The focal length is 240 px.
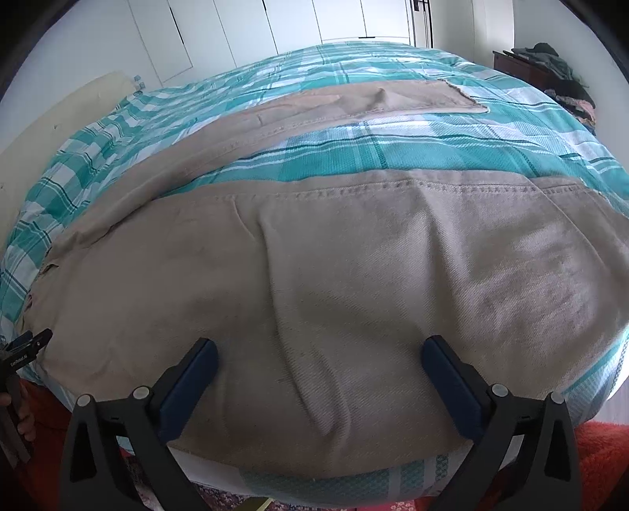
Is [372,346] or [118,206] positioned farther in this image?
[118,206]

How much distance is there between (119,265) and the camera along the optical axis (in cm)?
21.0

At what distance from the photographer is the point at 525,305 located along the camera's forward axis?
0.10 meters

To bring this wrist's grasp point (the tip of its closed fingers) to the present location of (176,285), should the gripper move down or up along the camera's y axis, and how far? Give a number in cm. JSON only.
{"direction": "up", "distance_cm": 2.5}

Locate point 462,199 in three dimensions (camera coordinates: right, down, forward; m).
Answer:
(0.121, -0.059, 0.170)

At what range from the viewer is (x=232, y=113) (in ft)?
1.38

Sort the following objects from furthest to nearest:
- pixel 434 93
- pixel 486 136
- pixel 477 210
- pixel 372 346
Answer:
pixel 434 93
pixel 486 136
pixel 477 210
pixel 372 346

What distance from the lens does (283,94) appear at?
425mm

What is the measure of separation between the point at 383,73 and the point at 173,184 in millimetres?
550

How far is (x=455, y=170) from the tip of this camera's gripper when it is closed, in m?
0.21

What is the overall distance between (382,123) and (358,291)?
26.4 centimetres

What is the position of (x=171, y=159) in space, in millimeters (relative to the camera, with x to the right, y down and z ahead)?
(-242, -182, 314)

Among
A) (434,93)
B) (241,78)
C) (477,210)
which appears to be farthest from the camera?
(241,78)

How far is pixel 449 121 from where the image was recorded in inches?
10.65

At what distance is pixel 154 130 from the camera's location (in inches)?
22.69

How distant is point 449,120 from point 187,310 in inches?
15.70

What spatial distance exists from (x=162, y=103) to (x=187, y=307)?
1.37 m

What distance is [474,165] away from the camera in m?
0.20

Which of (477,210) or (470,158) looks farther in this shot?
(470,158)

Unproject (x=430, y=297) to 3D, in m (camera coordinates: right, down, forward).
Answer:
(0.064, 0.015, 0.127)

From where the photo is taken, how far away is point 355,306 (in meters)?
0.13

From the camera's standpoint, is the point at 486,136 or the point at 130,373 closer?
the point at 130,373

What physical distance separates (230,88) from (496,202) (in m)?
0.89

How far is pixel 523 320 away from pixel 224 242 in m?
0.22

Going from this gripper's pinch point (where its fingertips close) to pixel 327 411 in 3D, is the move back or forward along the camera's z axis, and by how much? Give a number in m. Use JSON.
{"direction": "back", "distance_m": 0.028}

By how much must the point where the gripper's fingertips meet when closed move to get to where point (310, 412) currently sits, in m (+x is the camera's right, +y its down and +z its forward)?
(-0.005, 0.032, -0.027)

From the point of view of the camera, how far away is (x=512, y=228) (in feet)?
0.46
